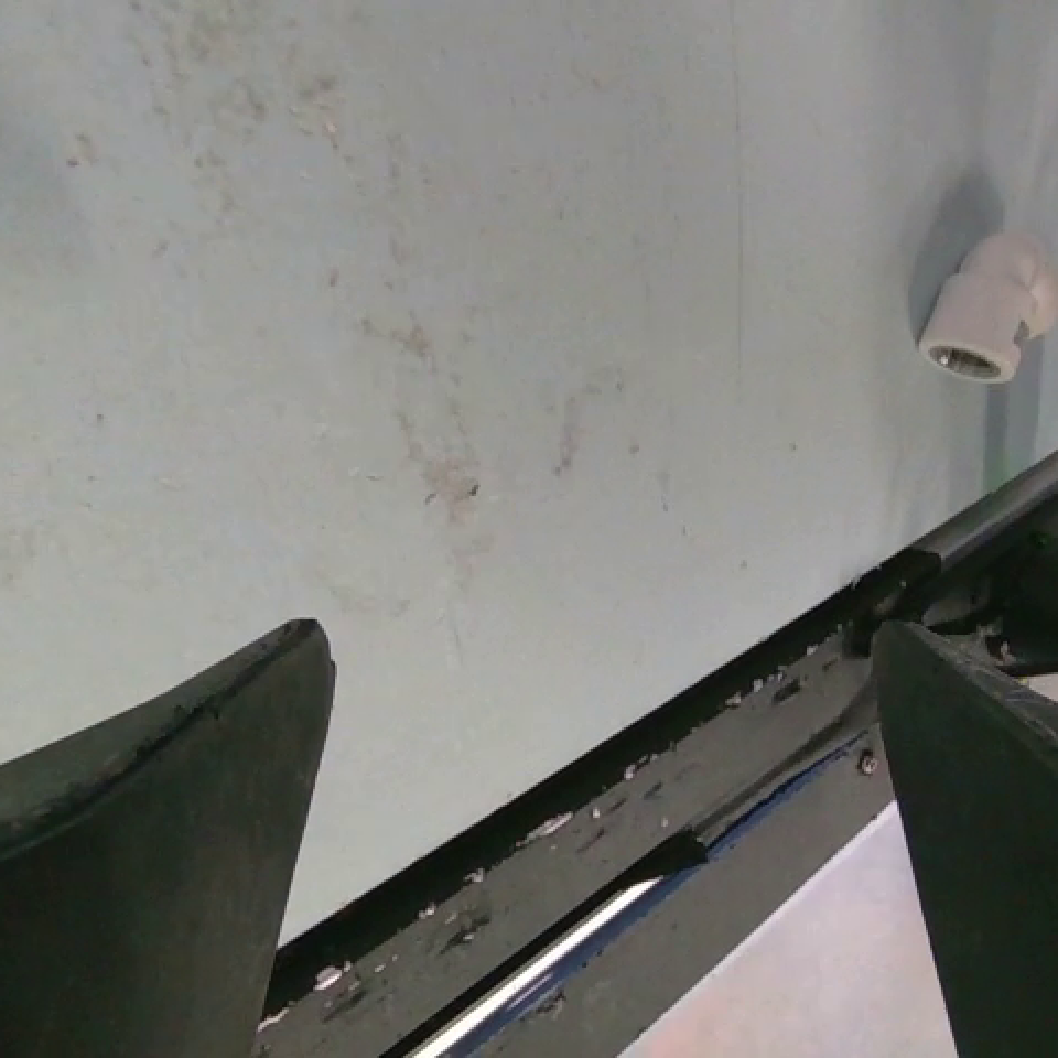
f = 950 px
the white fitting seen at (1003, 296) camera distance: 36.2 centimeters
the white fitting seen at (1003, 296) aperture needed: 3.7 centimeters
